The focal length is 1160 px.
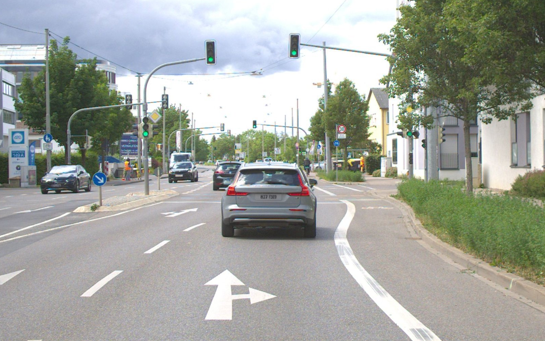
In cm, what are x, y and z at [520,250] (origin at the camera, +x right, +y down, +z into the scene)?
(318, 101, 1496)

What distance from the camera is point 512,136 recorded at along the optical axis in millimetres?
53577

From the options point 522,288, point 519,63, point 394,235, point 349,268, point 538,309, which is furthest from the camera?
point 394,235

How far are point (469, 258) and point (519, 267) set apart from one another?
213cm

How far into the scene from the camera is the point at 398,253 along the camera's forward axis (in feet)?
63.6

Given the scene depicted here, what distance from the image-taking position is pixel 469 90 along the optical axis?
29332 millimetres

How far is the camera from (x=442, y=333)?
34.5ft

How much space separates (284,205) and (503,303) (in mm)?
9188

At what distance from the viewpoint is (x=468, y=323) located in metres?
11.1

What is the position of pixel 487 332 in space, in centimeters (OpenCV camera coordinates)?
(195, 145, 1053)

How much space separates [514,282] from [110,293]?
16.1 ft

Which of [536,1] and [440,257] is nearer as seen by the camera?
[536,1]

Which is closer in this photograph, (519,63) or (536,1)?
(536,1)

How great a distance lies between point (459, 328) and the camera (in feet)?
35.3

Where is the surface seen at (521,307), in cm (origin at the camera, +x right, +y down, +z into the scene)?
(264, 144, 1233)

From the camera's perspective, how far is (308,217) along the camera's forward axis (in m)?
21.6

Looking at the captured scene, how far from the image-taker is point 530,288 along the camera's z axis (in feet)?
43.2

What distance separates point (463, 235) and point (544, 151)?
97.1 ft

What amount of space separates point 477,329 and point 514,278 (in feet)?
11.9

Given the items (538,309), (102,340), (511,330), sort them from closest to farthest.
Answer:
(102,340), (511,330), (538,309)

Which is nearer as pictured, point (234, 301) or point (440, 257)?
point (234, 301)

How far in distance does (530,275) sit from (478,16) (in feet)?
16.9

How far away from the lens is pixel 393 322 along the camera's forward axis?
36.4 ft
